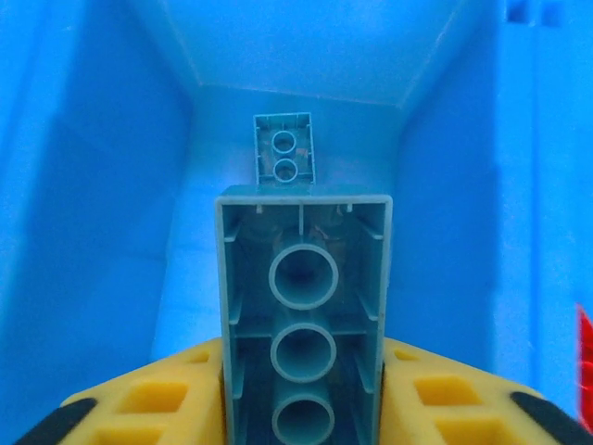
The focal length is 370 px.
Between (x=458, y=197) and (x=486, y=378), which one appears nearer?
(x=486, y=378)

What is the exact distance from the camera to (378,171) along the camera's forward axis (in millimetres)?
211

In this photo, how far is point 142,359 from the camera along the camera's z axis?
0.609 ft

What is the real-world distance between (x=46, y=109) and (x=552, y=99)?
150mm

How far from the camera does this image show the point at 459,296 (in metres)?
0.12

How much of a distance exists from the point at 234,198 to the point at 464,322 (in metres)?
0.08

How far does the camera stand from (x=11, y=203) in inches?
3.97

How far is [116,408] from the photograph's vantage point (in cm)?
6.1

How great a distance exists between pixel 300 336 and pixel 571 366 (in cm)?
7.2

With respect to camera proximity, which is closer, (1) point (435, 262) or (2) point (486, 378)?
(2) point (486, 378)

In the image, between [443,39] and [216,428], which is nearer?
[216,428]

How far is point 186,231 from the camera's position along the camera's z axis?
0.21 metres

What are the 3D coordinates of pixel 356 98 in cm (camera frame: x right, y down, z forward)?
(3.4, -7.2, 21.1)

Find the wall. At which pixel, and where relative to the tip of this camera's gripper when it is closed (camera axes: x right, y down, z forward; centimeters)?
(445, 232), offset (5.4, -3.1, 4.2)

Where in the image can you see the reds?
[586,357]

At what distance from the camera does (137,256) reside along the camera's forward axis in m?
0.17

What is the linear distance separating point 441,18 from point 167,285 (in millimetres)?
183

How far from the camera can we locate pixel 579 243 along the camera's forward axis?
0.21 metres

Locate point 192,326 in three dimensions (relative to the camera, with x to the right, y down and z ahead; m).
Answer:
(-0.057, 0.057, 0.198)
